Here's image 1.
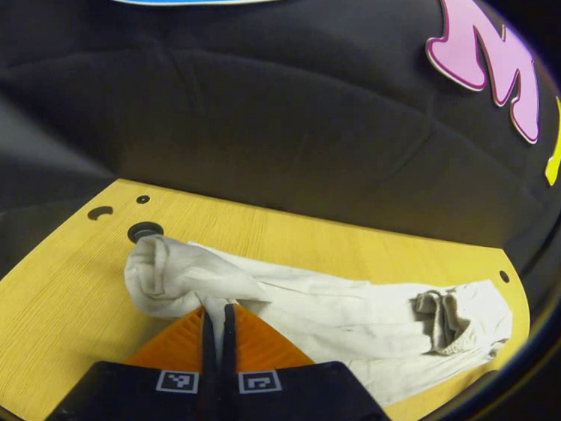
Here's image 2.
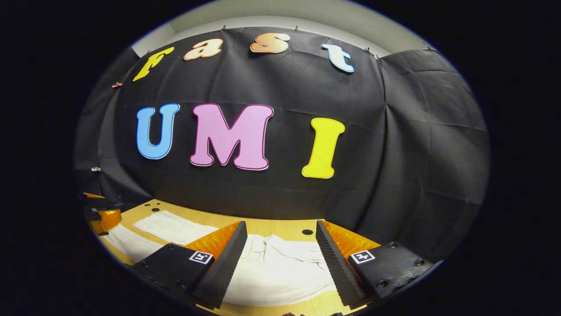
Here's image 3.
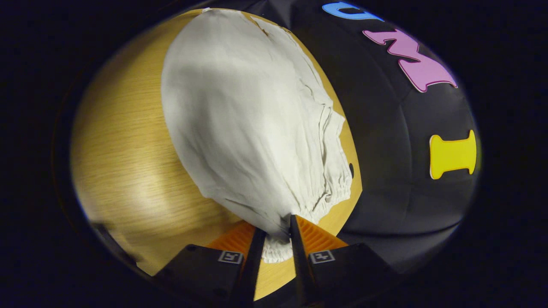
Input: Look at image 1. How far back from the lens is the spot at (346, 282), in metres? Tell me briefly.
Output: About 0.292 m.
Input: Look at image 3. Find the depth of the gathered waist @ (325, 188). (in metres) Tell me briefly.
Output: Its depth is about 0.225 m.
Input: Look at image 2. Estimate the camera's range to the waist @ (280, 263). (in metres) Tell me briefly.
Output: Close to 0.353 m.
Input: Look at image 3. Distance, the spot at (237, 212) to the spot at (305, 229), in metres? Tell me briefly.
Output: Best guess: 0.066 m.
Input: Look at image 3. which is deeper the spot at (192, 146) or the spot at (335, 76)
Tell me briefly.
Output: The spot at (335, 76) is deeper.
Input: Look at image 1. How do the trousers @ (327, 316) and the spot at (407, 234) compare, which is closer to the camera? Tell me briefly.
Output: Closer: the trousers @ (327, 316)
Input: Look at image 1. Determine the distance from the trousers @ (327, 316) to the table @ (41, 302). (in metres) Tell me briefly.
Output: 0.329 m
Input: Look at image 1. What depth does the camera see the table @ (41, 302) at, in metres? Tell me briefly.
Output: Looks like 0.145 m.
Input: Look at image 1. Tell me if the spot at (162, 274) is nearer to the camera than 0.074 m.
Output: No.
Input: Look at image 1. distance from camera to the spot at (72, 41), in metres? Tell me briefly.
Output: I'd say 0.132 m.
